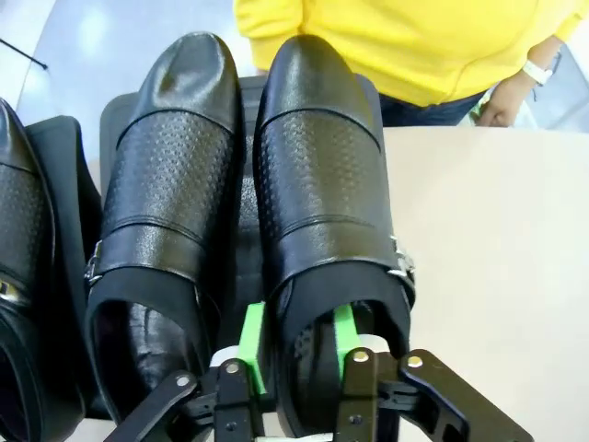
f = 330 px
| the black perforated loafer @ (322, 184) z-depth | 0.147 meters |
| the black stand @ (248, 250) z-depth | 0.229 meters |
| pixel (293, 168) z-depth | 0.154 meters |
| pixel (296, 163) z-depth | 0.154 meters |
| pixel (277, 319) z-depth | 0.124 meters |
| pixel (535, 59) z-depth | 0.373 meters |
